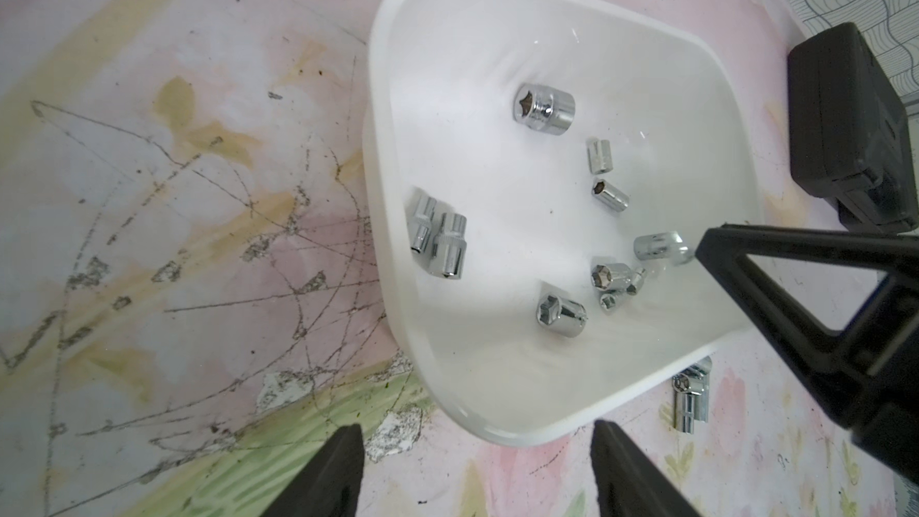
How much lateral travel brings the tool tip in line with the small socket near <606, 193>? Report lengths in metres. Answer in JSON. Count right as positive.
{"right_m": 0.087}
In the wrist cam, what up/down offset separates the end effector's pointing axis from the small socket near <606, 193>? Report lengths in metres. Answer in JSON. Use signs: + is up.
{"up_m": 0.013}
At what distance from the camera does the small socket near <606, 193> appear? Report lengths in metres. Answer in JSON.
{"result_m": 0.235}
